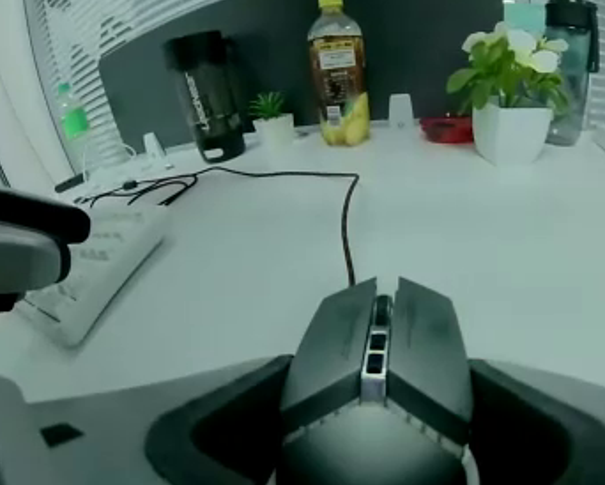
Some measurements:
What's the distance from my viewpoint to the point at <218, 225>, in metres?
0.253 metres
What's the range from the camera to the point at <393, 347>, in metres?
0.092 metres
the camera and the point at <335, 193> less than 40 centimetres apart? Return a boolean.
True
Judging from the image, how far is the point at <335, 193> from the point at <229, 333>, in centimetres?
15.5 centimetres
